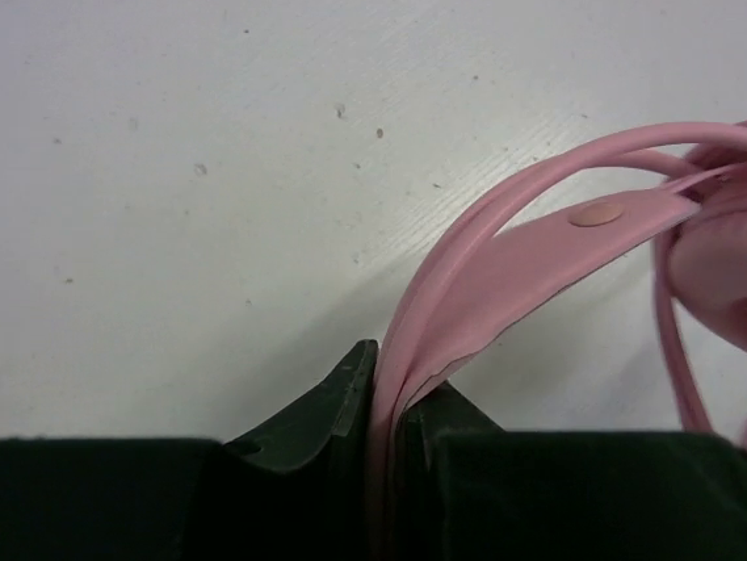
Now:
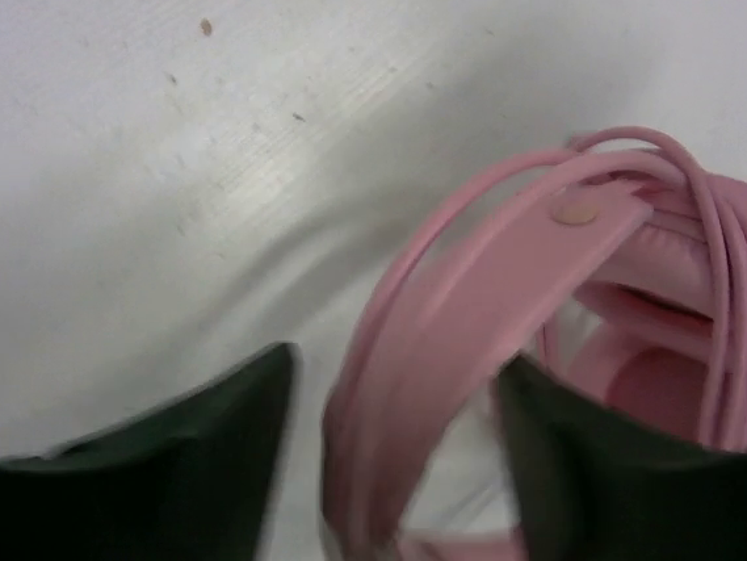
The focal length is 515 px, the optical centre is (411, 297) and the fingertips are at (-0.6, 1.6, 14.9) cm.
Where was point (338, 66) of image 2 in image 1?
[465, 150]
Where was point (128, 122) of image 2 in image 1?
[330, 194]
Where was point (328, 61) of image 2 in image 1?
[458, 147]
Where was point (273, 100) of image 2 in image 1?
[420, 175]
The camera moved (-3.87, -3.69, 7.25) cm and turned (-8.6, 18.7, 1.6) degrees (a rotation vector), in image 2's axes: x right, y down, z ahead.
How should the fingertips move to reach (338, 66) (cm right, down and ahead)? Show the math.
Match in image 1: (465, 150)
Lens distortion: small
With the camera's turn undone = (465, 150) rotated by (8.6, -18.7, -1.6) degrees = (287, 58)
Disparity in x = 287 - 338 = -51 px
Pixels from centre = 287 - 411 = -124 px
Depth = (focal length * move right - pixels from centre * move ahead) / disparity = (515 * (-3.87) - (-124) * 7.25) / (-51) = (-1993.05 - (-899)) / (-51) = -1094.05 / (-51) = 21.5 cm
Right of the camera = (x - centre x) * depth / focal length = (338 - 411) * 21.5 / 515 = -3.0 cm
Down from the camera = (y - centre y) * depth / focal length = (66 - 297) * 21.5 / 515 = -9.6 cm
Offset = (right, down, depth) - fingertips = (-3.0, -9.6, 21.5) - (-0.6, 1.6, 14.9) = (-2.4, -11.2, 6.6) cm
Between the fingers? no
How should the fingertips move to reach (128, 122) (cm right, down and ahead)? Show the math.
Match in image 1: (330, 194)
Lens distortion: small
With the camera's turn undone = (330, 194) rotated by (8.6, -18.7, -1.6) degrees = (128, 97)
Disparity in y = 97 - 122 = -25 px
Pixels from centre = 97 - 297 = -200 px
Depth = (focal length * move down - pixels from centre * move ahead) / disparity = (515 * (-3.69) - (-200) * 7.25) / (-25) = (-1900.35 - (-1450)) / (-25) = -450.35 / (-25) = 18.0 cm
Right of the camera: about -10.1 cm
Down from the camera: about -6.2 cm
Offset = (right, down, depth) - fingertips = (-10.1, -6.2, 18.0) - (-0.6, 1.6, 14.9) = (-9.5, -7.8, 3.1) cm
Between the fingers? no
